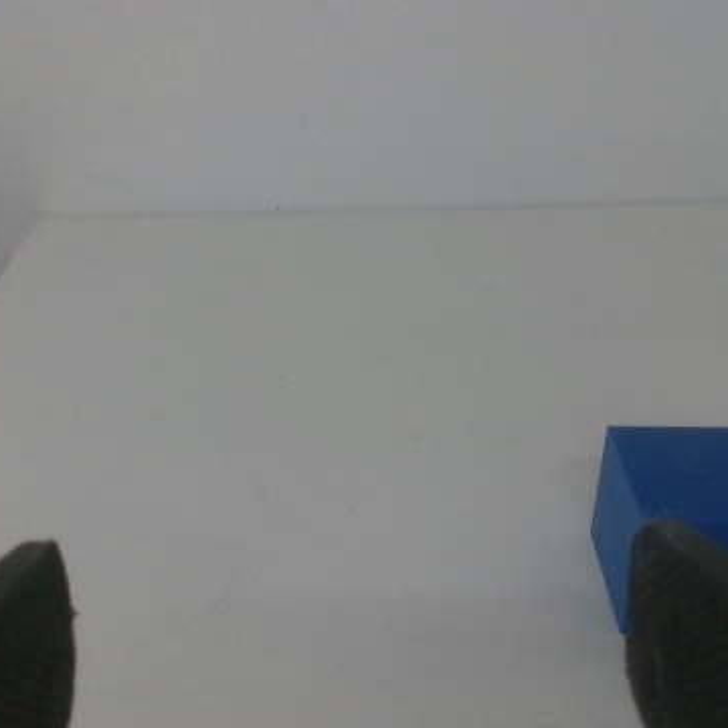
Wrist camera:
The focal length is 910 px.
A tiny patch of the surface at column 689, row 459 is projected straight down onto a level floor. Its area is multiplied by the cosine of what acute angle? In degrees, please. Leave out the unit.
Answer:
2
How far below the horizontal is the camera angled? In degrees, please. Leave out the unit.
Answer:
32
